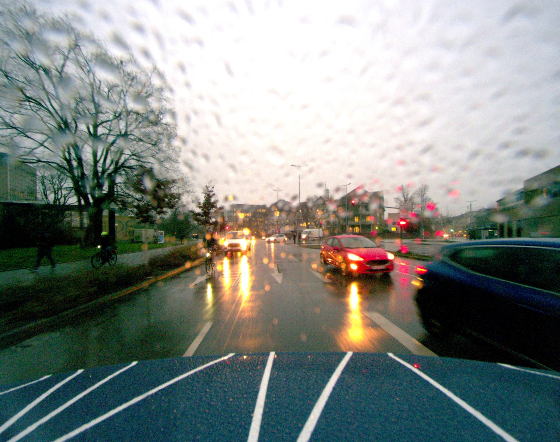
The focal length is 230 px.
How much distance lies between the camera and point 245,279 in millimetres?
8706

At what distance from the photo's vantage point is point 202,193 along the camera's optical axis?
2106cm

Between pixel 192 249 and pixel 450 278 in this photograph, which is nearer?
pixel 450 278

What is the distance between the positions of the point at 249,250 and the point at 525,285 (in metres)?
21.0

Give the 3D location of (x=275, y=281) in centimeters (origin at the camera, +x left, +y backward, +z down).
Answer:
(19, -815, 217)

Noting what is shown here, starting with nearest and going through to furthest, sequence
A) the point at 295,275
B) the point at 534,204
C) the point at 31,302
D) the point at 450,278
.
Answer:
the point at 450,278 < the point at 31,302 < the point at 295,275 < the point at 534,204

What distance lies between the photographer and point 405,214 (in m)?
34.5

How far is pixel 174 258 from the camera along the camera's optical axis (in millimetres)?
11402

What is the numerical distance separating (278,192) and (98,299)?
5250 centimetres

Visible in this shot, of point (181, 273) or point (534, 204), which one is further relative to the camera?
point (534, 204)

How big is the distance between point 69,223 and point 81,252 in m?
15.6

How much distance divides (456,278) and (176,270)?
10885mm

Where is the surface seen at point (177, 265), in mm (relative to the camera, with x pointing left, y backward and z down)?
(5031, -10932, 2180)

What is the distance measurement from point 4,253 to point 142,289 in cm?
1759

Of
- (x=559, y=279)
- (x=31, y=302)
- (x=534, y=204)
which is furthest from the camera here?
(x=534, y=204)

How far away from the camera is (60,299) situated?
5.02 metres

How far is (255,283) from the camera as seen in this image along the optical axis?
7.96 metres

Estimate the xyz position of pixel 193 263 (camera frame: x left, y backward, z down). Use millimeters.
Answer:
(5136, -13290, 2511)

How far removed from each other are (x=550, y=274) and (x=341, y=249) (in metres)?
6.54

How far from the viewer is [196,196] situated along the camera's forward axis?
23.7 m

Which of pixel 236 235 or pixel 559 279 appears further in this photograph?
pixel 236 235

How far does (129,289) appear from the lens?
7.05m

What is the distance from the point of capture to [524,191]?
94.8ft
